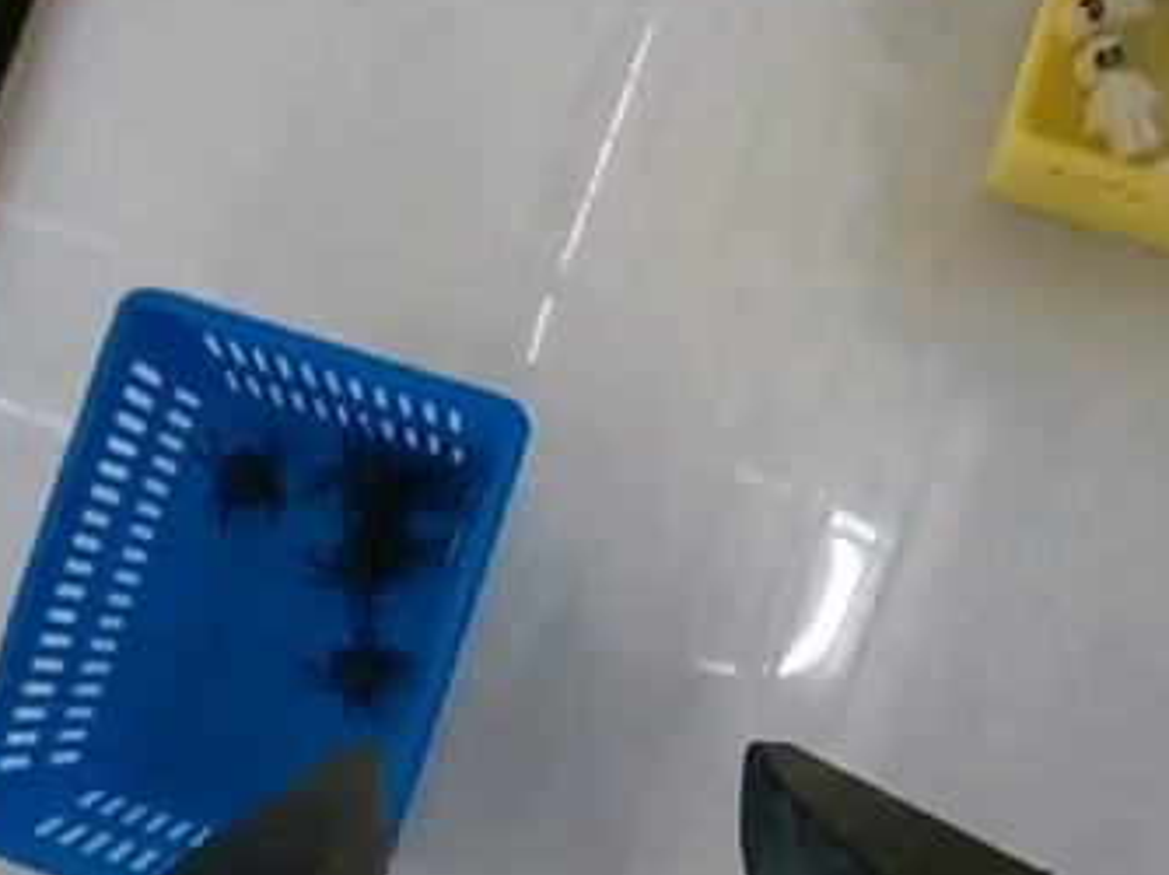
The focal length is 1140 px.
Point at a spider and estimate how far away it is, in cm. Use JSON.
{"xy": [250, 470], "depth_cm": 34.4}
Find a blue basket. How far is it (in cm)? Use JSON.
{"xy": [155, 719], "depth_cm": 34.5}
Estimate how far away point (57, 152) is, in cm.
36.1
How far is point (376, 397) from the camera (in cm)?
30.4
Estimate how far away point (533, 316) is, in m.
0.347
